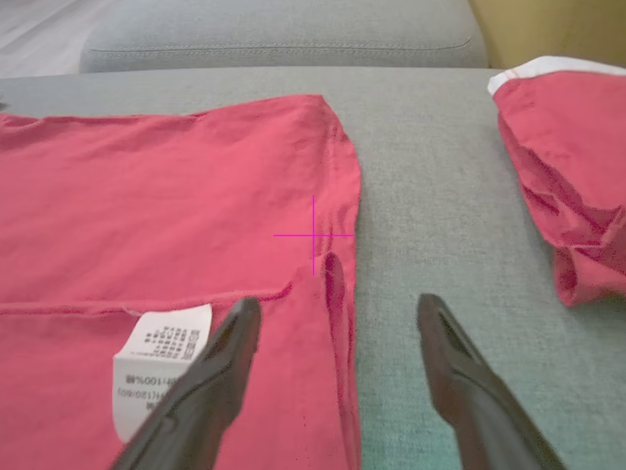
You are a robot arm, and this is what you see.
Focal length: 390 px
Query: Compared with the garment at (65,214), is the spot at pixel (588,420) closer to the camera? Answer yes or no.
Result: Yes
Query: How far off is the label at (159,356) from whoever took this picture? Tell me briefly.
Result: 12.4 cm or so.
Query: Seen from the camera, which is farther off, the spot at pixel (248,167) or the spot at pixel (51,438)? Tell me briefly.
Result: Looks like the spot at pixel (248,167).
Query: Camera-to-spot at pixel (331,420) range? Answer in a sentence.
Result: The camera is 11.5 cm from the spot at pixel (331,420).
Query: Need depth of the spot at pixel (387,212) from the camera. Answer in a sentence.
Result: That's 19.5 cm.
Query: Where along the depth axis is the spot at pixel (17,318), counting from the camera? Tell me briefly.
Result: Maybe 16.2 cm.
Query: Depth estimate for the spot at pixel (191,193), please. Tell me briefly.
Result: Around 20.7 cm.
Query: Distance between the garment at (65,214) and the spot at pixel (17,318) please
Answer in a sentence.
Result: My estimate is 6.1 cm.
